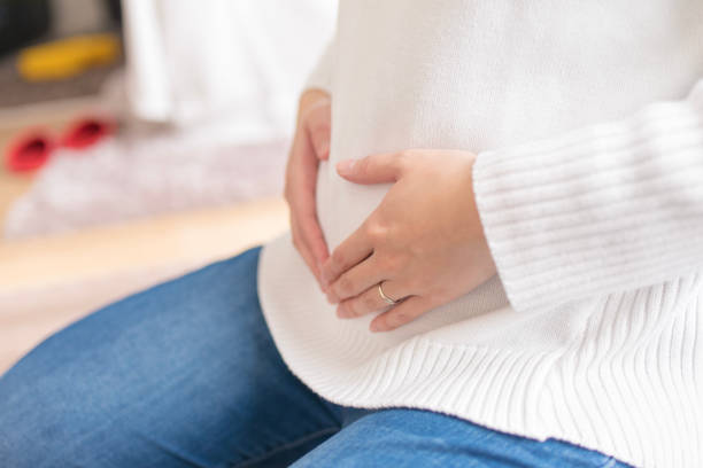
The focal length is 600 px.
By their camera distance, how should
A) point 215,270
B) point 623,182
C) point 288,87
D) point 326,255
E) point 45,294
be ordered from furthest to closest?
point 288,87, point 45,294, point 215,270, point 326,255, point 623,182

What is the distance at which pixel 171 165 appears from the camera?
5.58 ft

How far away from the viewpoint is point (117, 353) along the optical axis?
0.64m

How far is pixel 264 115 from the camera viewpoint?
1711 mm

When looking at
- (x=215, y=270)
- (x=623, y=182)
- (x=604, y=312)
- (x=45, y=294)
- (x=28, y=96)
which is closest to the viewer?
(x=623, y=182)

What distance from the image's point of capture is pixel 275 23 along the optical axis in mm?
1594

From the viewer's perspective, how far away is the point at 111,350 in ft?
2.10

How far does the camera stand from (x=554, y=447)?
42 centimetres

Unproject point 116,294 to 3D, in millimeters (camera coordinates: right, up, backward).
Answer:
(-533, -137, -1373)

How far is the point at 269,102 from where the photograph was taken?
167 centimetres

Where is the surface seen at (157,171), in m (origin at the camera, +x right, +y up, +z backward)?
(-0.54, 0.17, -1.68)

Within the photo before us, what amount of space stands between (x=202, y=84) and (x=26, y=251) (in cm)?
61

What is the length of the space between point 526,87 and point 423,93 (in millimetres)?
78

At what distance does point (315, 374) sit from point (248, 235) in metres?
0.93

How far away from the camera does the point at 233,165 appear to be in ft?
5.48

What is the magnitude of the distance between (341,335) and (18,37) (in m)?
3.39

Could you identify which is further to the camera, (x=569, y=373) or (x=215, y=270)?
(x=215, y=270)

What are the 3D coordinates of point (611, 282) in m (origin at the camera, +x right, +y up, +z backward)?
(0.18, -0.03, -0.41)

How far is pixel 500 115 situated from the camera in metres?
0.46

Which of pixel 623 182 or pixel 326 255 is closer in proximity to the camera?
pixel 623 182

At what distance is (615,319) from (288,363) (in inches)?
12.0

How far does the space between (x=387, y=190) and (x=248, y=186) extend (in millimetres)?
1137

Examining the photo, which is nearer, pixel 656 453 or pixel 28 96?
pixel 656 453
